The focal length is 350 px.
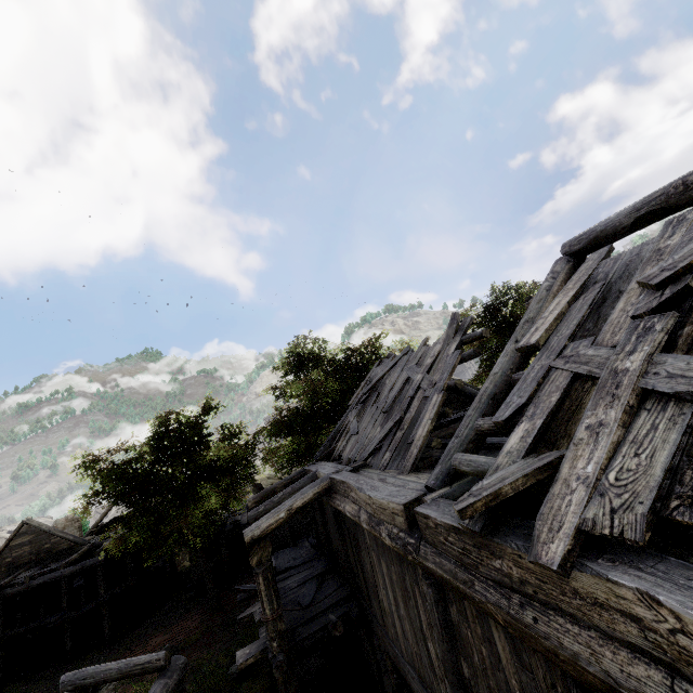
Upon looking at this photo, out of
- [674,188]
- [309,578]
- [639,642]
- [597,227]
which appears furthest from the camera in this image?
[309,578]

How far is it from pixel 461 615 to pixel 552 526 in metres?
2.18

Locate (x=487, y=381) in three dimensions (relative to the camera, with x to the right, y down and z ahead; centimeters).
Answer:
(231, 58, 567)

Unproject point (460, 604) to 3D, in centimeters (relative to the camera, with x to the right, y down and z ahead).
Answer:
(128, 290, 389)

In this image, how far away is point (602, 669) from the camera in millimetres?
2133

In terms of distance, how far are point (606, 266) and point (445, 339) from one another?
4683 millimetres

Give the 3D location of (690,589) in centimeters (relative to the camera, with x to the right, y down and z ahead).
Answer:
(180, 127, 181)

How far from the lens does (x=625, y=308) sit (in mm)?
3887

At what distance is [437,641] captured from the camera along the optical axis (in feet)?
14.2

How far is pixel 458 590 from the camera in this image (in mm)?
3689

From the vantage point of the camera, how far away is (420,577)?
4844 millimetres

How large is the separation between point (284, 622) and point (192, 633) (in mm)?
13588

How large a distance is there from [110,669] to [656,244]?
14.6 m

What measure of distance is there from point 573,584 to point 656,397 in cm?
154

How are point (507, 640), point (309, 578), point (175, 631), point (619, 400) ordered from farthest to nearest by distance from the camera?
point (175, 631), point (309, 578), point (507, 640), point (619, 400)

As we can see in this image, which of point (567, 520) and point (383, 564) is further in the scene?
point (383, 564)

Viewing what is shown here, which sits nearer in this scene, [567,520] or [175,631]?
[567,520]

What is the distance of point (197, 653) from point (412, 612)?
15.2 metres

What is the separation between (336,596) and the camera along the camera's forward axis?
29.8 ft

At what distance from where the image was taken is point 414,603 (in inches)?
205

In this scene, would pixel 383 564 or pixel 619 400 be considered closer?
pixel 619 400

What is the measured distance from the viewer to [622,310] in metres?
3.91

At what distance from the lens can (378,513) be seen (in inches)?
233
